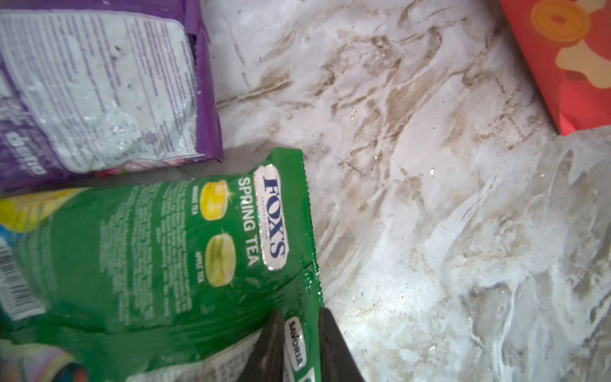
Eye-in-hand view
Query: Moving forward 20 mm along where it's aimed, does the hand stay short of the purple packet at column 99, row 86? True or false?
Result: true
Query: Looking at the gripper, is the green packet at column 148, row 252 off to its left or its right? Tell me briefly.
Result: Left!
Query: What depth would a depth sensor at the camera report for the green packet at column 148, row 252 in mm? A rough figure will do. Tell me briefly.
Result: Around 80 mm.
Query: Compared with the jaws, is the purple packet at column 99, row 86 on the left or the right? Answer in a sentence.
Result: Pretty sure it's left.
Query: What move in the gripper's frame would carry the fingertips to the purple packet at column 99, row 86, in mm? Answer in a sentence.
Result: Go 79 mm left, 87 mm up and 31 mm forward.
